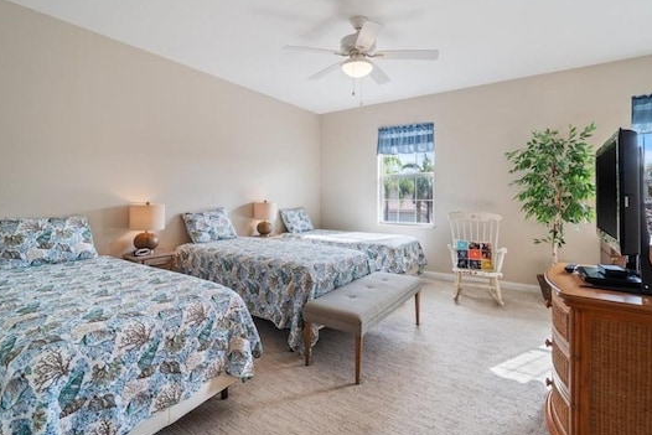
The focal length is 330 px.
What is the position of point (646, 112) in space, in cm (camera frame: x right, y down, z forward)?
(334, -111, 345)

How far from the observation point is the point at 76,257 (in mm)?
2644

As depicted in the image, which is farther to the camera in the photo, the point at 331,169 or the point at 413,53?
the point at 331,169

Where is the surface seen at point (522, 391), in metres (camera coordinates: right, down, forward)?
(1.23, 1.08, 2.16)

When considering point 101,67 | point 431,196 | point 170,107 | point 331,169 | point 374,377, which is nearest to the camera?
point 374,377

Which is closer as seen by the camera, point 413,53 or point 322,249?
point 413,53

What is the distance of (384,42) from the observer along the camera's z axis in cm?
310

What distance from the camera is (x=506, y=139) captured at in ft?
13.7

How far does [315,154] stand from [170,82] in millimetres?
2699

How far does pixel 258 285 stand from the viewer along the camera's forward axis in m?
2.87

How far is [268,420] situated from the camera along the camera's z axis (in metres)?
1.86

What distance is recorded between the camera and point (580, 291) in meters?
1.40

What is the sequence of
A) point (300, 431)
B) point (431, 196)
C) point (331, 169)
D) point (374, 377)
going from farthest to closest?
point (331, 169)
point (431, 196)
point (374, 377)
point (300, 431)

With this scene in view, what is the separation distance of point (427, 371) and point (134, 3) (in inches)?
141

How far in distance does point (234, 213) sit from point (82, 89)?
2135 mm

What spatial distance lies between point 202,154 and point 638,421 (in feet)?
13.5

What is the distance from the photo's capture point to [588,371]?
1372 mm

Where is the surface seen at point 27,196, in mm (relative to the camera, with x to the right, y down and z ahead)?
(-2456, -179, 2643)

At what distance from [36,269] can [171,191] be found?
1554 mm

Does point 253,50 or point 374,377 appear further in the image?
point 253,50

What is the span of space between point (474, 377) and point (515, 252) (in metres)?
2.44

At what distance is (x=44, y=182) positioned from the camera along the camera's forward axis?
2.73 metres

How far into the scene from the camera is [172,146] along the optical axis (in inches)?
145
